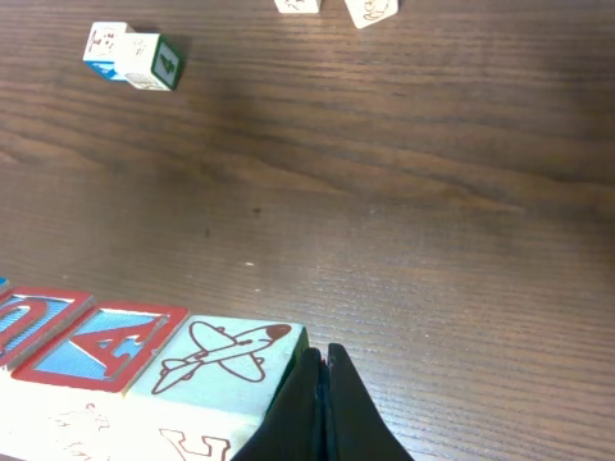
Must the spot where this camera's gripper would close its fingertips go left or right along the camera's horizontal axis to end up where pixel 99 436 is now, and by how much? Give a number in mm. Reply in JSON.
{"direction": "left", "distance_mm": 47}

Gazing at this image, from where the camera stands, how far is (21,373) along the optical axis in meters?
0.095

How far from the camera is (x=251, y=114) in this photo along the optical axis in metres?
0.290

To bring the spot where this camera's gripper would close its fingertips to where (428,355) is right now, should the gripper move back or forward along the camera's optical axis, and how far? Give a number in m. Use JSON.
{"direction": "forward", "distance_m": 0.141}

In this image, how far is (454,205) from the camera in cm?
24.7

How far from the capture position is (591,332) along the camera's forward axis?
8.61 inches

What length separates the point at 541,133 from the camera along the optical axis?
0.241 m

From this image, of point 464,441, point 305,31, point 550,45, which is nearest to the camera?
point 464,441

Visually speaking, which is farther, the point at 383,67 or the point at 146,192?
the point at 146,192

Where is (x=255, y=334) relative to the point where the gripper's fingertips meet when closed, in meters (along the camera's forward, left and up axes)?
(0.004, 0.013, 0.010)

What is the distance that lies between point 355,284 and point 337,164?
7.8cm

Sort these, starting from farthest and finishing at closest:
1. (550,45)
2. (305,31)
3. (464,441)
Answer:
(305,31) → (550,45) → (464,441)

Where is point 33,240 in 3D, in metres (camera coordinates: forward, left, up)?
(0.318, 0.210, -0.007)

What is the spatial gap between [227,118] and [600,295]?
0.254 m

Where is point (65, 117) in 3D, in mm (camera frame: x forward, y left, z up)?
(330, 192, 90)

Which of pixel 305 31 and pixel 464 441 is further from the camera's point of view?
pixel 305 31

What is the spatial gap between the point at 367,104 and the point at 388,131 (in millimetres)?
24

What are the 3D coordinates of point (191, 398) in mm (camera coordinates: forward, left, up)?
(84, 23, -34)

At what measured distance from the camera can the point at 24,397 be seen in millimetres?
95

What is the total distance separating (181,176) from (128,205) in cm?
4.6

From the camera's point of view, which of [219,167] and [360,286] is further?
[219,167]

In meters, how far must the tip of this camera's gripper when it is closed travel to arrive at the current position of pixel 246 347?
0.017

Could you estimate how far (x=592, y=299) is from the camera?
0.221 metres

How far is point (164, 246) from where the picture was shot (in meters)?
0.289

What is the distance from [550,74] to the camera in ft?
0.806

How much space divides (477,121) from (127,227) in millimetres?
246

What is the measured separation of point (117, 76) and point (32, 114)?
0.088 m
